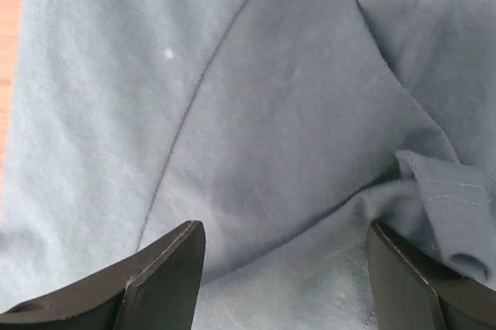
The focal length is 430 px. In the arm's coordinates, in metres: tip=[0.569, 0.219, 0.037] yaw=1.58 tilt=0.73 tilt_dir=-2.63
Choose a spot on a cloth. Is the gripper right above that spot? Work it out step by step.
Cloth: at (236, 73)
Where the gripper would land: (293, 221)
Offset right in the picture ≈ -0.025 m
Offset up in the picture ≈ 0.052 m
Picture right, in the arm's axes = (cos(yaw), sin(yaw)) = (cos(1.58), sin(1.58)) = (-0.009, 1.000)
Picture up, in the arm's axes = (-sin(yaw), cos(yaw)) = (-1.000, -0.009)
Move = offset right * picture right + offset up * picture up = -0.025 * (-0.009, 1.000) + 0.052 * (-1.000, -0.009) = (-0.052, -0.025) m
New position = tip + move = (0.569, 0.219) + (-0.052, -0.025) = (0.517, 0.194) m
Distance to move = sqrt((-0.052)^2 + (-0.025)^2) = 0.058 m
Lined up (within 0.02 m)? 0.058 >= 0.02, so no
